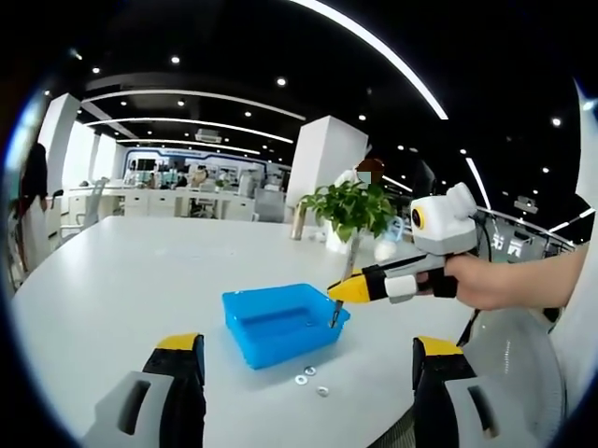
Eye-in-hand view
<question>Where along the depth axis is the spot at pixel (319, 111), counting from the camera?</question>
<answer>2.900 m</answer>
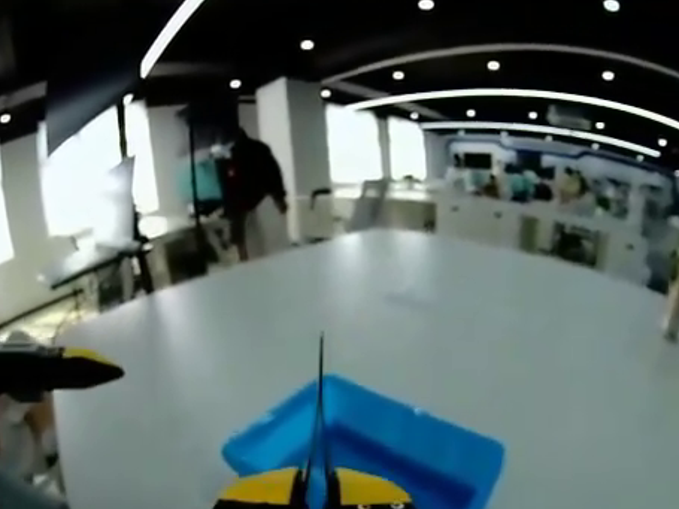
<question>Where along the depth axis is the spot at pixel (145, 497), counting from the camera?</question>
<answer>0.164 m</answer>
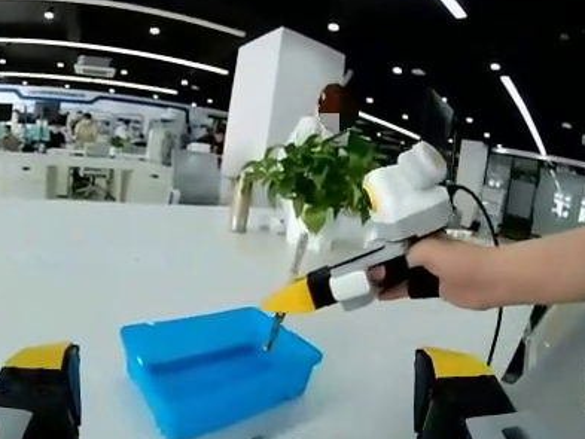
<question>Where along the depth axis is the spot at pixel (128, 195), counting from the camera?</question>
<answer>2.511 m</answer>
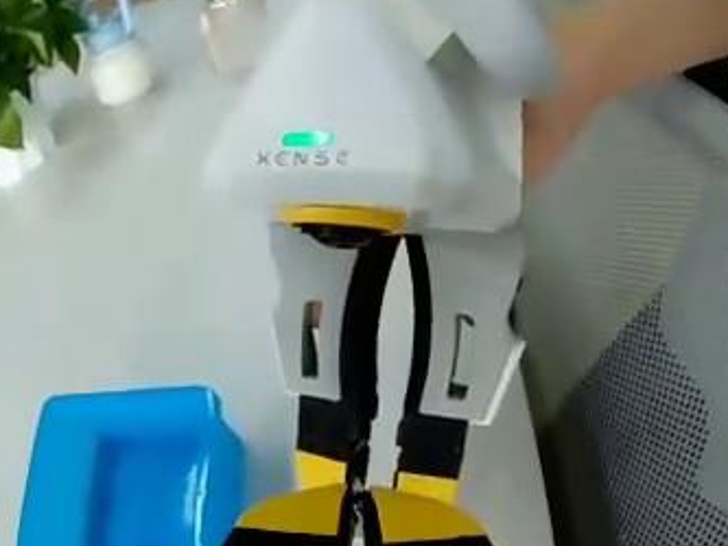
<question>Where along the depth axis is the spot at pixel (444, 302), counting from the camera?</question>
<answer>0.139 m</answer>
